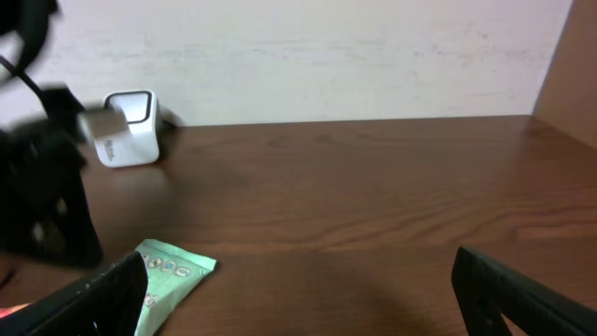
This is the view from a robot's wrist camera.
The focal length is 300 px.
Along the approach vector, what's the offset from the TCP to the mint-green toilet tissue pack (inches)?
5 inches
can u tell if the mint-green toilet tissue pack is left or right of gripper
left
